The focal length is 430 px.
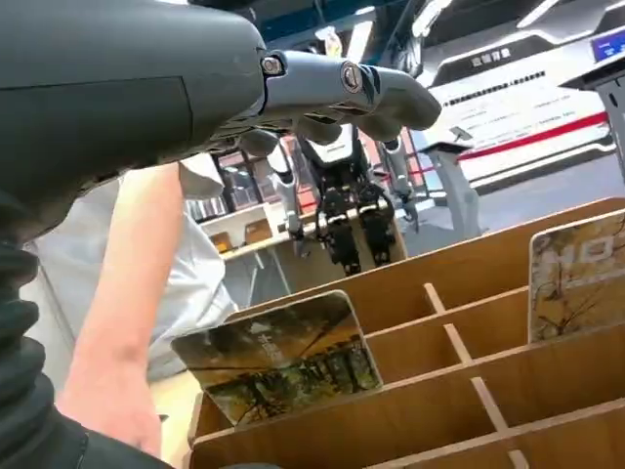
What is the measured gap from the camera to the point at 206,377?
0.11 m

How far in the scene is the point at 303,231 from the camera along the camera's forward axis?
1786mm

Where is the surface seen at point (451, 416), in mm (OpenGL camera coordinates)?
(36, -47, -109)

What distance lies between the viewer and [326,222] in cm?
177.8

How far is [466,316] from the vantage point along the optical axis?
4.91 inches

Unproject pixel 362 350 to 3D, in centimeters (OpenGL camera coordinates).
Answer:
(1.2, -2.9, -10.4)

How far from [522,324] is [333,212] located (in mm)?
1643

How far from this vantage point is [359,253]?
182.4 cm

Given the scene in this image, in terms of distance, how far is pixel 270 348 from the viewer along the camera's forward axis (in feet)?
0.33

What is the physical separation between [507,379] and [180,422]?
338 millimetres

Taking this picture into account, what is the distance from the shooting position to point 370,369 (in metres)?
0.11

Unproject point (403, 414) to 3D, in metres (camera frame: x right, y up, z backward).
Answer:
(0.024, -0.047, -0.111)

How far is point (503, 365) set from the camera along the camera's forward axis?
107 millimetres

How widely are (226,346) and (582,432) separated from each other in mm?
80

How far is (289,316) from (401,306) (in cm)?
6.5

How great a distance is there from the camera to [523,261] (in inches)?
5.63
